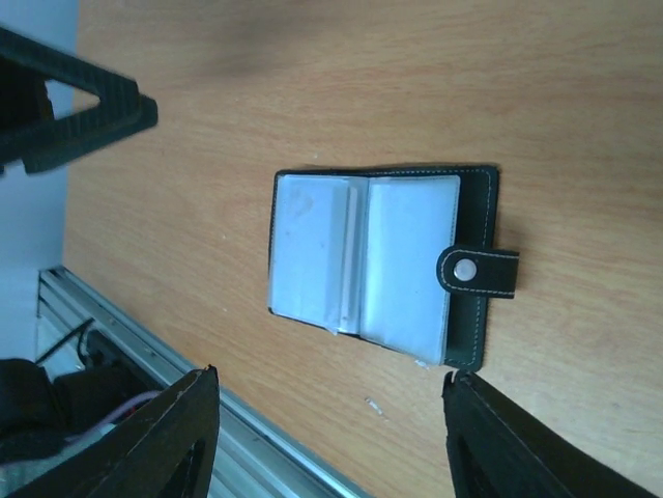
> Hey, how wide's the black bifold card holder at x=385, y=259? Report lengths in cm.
10.1
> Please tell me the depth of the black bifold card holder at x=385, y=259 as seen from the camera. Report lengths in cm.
23.0
